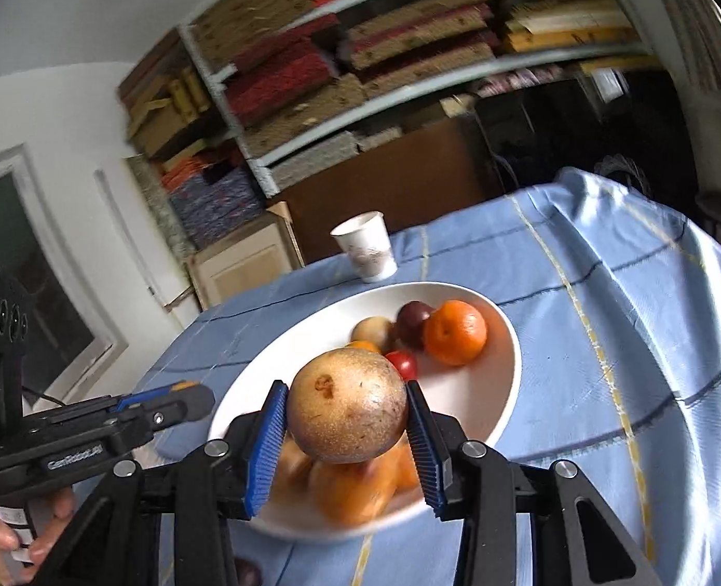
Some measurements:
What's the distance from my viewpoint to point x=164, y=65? 111.4 cm
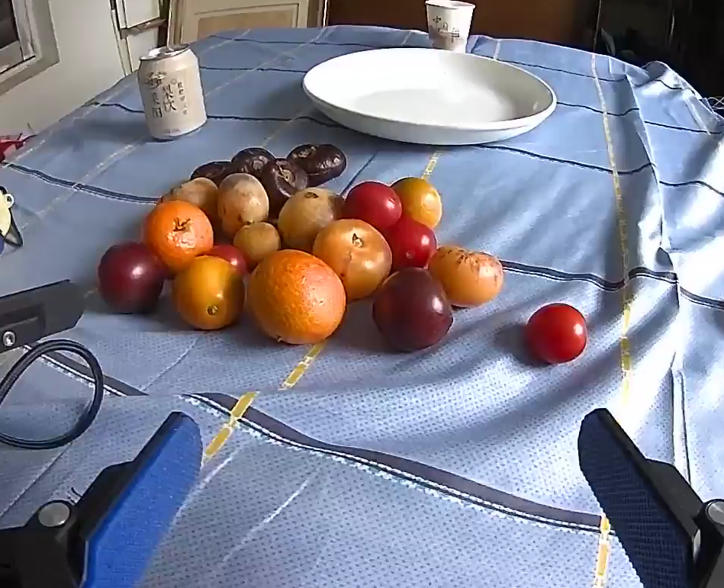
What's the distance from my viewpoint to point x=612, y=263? 28.0 cm
